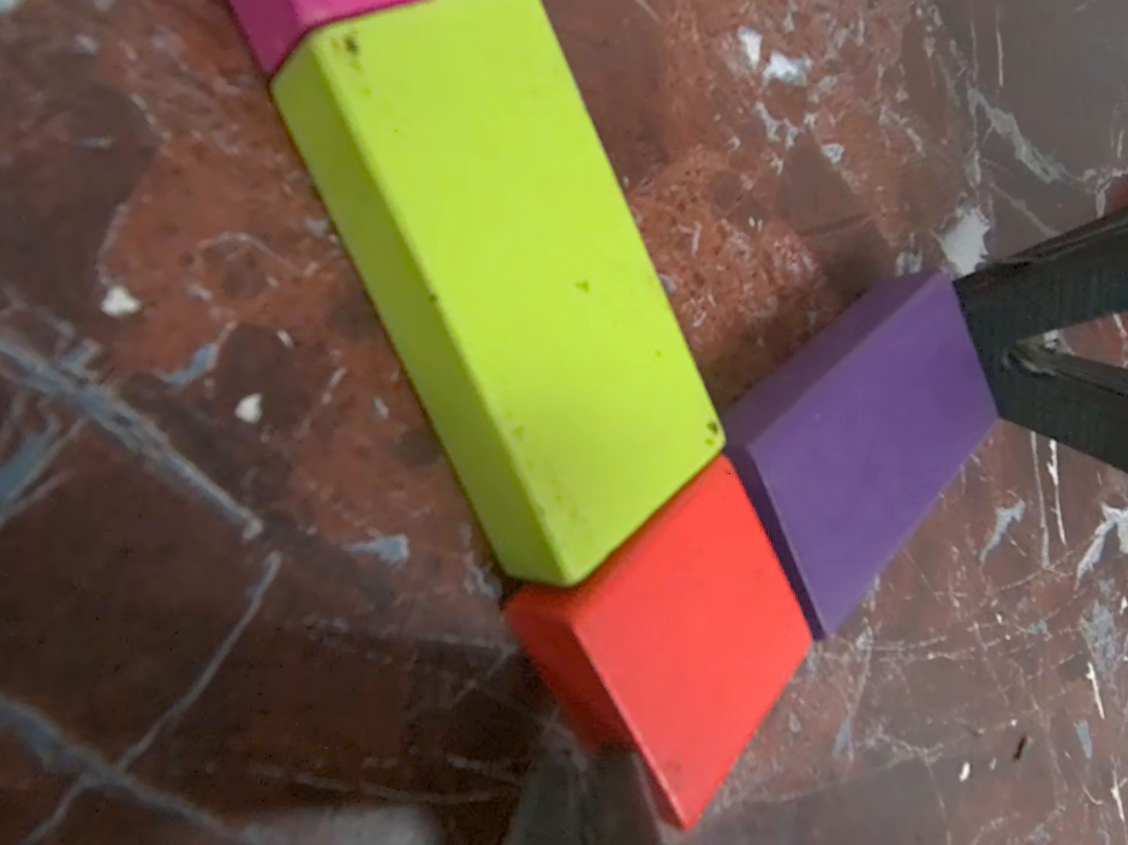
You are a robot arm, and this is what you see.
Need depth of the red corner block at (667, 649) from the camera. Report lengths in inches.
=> The red corner block at (667, 649) sits about 3.7 inches away.
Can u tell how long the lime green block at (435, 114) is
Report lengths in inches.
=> 2.3 inches or so.
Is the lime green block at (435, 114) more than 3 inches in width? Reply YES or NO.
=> NO.
